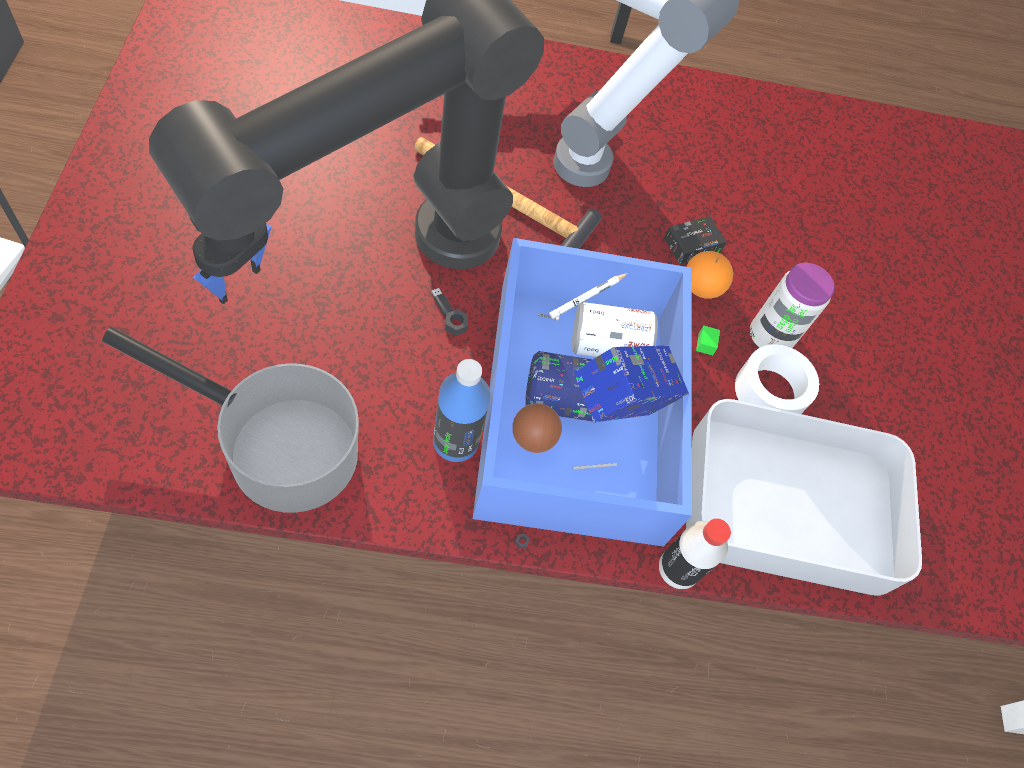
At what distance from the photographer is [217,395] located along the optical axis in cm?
108.0

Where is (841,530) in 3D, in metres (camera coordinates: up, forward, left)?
(-0.205, 1.212, -0.460)

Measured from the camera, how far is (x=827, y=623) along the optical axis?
178.0 cm

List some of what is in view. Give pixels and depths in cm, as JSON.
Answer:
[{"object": "plug", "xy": [442, 301], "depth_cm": 129.7}]

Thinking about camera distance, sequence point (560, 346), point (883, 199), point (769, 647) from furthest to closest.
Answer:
point (769, 647)
point (883, 199)
point (560, 346)

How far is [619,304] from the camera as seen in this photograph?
132.6 cm

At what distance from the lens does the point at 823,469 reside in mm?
1255

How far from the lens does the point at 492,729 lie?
159.3 centimetres

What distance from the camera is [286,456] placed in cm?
115.0

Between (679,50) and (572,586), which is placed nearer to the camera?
(679,50)

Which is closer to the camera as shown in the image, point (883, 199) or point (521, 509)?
point (521, 509)

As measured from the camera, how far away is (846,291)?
142.6 cm

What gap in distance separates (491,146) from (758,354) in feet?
1.616

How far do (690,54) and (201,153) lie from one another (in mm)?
2011

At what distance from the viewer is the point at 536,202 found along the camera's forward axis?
56.13 inches

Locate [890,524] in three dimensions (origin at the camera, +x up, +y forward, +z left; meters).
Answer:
(-0.199, 1.227, -0.535)

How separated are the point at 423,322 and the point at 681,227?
452 millimetres

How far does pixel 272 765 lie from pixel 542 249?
3.328ft
